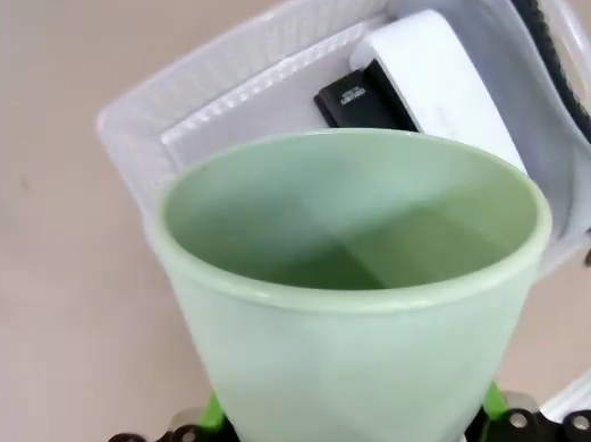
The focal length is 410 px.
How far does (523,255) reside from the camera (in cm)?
6.3

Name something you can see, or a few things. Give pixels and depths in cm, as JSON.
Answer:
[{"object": "cup", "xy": [354, 302], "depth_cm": 5.7}, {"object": "basket", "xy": [137, 134], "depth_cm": 24.5}]

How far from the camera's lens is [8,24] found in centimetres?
26.4

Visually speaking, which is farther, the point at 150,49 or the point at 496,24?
the point at 150,49

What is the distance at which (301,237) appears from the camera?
13.1 centimetres

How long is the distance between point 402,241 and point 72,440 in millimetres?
360

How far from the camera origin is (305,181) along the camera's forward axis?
12.5 cm

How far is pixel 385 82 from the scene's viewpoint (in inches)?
9.46

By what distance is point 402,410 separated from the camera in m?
0.071

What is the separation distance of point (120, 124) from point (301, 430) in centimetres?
20.0

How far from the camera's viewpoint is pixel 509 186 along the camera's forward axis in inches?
3.68

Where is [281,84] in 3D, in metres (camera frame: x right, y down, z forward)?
(-0.011, -0.098, 0.284)

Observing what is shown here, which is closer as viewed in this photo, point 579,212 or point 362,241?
point 362,241

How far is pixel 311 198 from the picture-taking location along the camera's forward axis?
0.418 ft

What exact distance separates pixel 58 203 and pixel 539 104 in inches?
13.45

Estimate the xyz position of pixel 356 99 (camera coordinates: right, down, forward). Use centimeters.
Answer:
(3.8, -7.8, 25.2)

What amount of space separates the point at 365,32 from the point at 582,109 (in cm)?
16.3

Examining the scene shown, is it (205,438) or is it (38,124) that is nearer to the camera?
(205,438)
